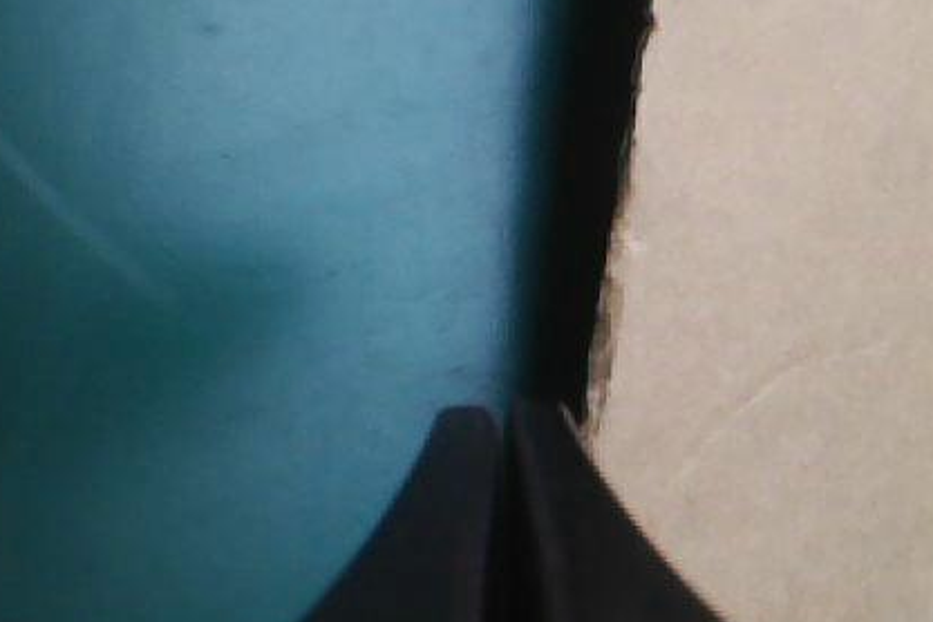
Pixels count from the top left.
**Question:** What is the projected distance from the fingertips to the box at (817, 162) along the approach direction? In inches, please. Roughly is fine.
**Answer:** ~4in.

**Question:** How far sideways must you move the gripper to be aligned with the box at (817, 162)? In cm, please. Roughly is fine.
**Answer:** Right 6cm.

